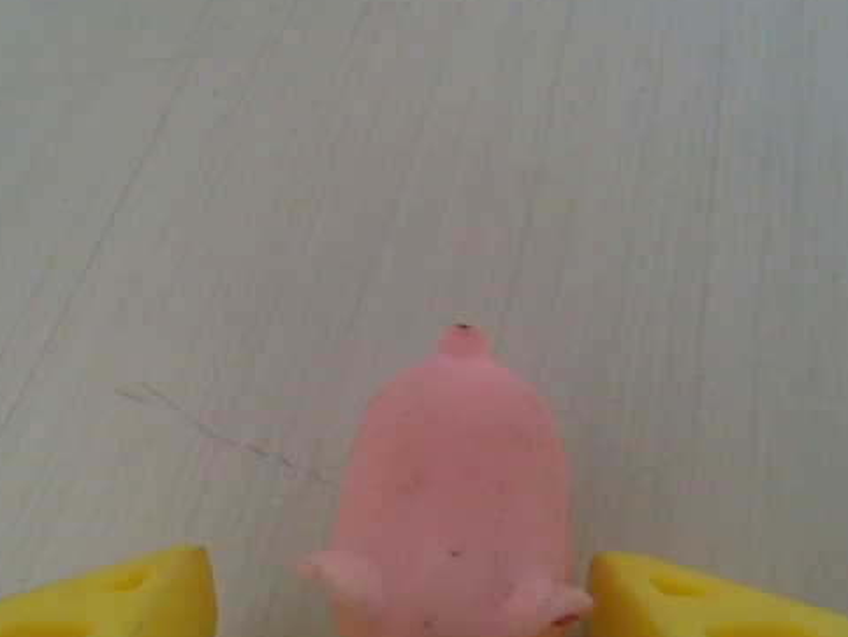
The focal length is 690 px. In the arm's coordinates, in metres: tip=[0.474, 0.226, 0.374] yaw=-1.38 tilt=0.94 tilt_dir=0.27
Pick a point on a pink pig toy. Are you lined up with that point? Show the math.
Pink pig toy: pixel (444, 571)
Going straight down, the gripper lands at: (400, 584)
Gap right in the image ≈ 0.007 m
Gap up in the image ≈ -0.001 m
Image right, in the arm's axes = (cos(yaw), sin(yaw)) = (cos(-1.38), sin(-1.38)) = (0.190, -0.982)
Image up, in the arm's axes = (-sin(yaw), cos(yaw)) = (0.982, 0.190)
Move = gap right · image right + gap up · image up = 0.007 · (0.190, -0.982) + (-0.001) · (0.982, 0.190) = (0.000, -0.007) m
New position = tip + move = (0.474, 0.226) + (0.000, -0.007) = (0.474, 0.219) m
Distance to move = √(0.000² + (-0.007)²) = 0.007 m
Lined up (within 0.02 m)? 0.007 < 0.02, so yes
